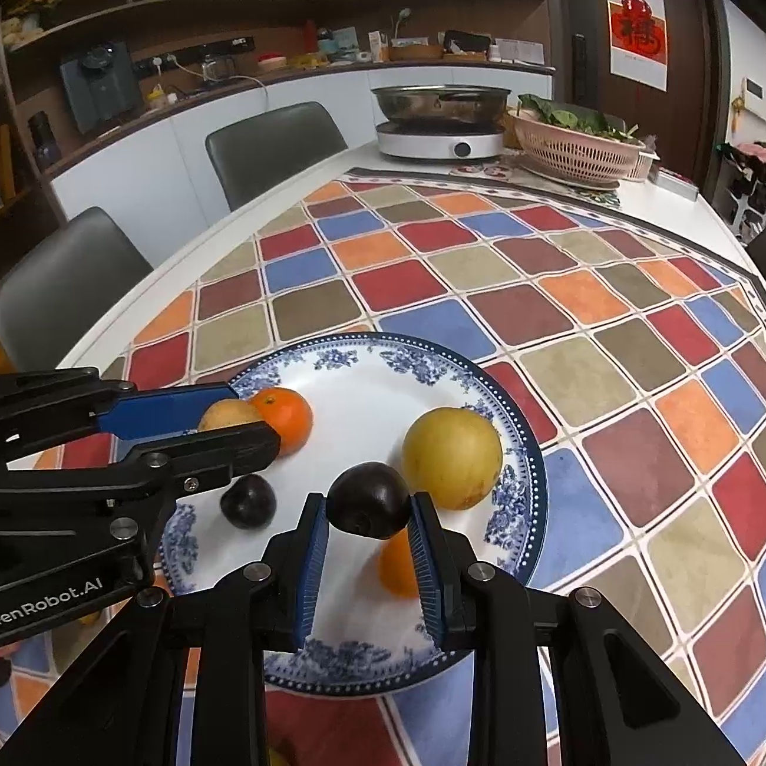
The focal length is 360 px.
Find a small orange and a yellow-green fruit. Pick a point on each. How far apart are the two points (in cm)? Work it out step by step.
Small orange: pixel (285, 410), depth: about 19.3 cm
Yellow-green fruit: pixel (452, 451), depth: about 15.2 cm
Offset across the image: about 8.2 cm
Depth offset = 19.3 - 15.2 = 4.1 cm
Total distance = sqrt(offset across the image^2 + depth offset^2) = sqrt(8.2^2 + 4.1^2) = 9.2 cm
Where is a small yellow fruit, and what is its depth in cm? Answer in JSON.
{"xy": [226, 413], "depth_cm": 12.9}
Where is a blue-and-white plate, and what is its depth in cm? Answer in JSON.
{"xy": [367, 386], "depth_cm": 23.0}
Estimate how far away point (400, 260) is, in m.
0.328
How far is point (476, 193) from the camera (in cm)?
42.8
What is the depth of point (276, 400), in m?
0.195
